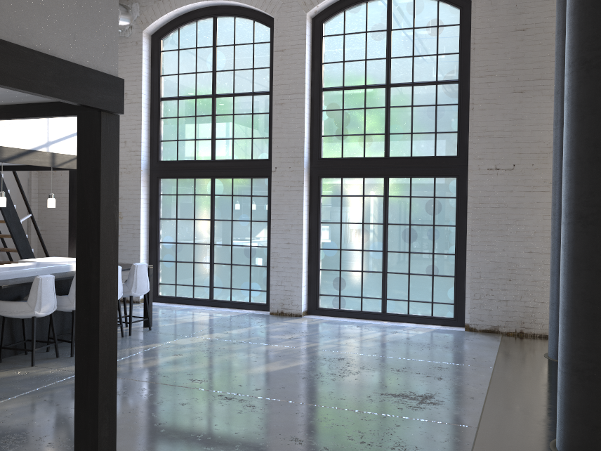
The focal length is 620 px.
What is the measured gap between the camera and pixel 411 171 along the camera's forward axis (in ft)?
30.9

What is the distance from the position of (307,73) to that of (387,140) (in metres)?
1.64

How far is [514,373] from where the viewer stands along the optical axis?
662cm

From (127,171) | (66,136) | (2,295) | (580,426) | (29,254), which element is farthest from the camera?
(127,171)

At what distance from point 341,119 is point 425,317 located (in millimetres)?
3320

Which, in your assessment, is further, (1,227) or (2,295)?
(1,227)

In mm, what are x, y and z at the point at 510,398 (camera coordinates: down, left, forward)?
(1574, -1905, 5723)

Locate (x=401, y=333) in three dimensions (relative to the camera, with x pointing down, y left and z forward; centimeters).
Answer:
(149, -140, 865)

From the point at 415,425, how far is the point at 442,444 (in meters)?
0.41

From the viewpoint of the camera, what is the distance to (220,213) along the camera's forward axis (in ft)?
34.8

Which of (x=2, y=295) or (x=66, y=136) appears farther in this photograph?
(x=66, y=136)

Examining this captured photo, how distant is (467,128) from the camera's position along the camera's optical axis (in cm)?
911

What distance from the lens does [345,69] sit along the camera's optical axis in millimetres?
9799

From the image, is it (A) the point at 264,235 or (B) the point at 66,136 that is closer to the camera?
(B) the point at 66,136

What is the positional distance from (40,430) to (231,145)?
259 inches

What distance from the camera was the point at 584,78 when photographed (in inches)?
168

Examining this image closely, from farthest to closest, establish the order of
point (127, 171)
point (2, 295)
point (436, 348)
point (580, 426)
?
point (127, 171), point (436, 348), point (2, 295), point (580, 426)

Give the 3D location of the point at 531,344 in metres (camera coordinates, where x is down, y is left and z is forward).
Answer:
(1.53, -2.96, 8.08)

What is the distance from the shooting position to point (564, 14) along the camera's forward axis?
714 cm

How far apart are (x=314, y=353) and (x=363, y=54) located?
15.9ft

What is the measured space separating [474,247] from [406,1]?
385 cm

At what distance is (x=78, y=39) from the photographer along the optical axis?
10.1ft

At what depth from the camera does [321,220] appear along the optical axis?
9.99 meters
